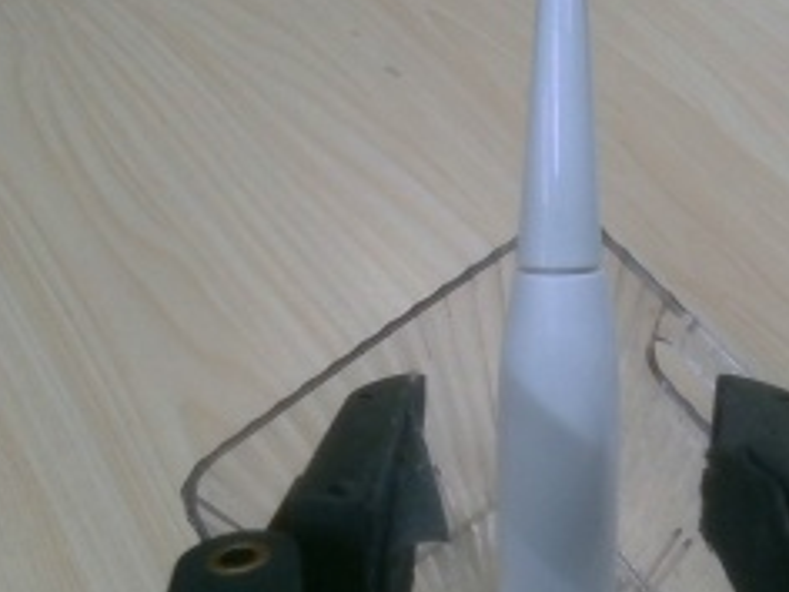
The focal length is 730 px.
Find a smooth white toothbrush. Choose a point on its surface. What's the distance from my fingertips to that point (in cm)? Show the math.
Where the fingertips would meet: pixel (557, 423), depth ~ 11.2 cm
Smooth white toothbrush: pixel (556, 426), depth ~ 10.7 cm
Forward = object depth - fingertip depth = 10.7 - 11.2 = -0.5 cm
Right of the fingertips ~ -0.1 cm
Down from the fingertips ~ 0.0 cm
Total distance = sqrt(forward**2 + right**2 + down**2) = sqrt((-0.5)**2 + (-0.1)**2 + 0.0**2) = 0.5 cm
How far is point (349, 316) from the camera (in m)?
0.266
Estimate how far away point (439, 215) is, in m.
0.285
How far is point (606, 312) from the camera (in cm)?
12.7
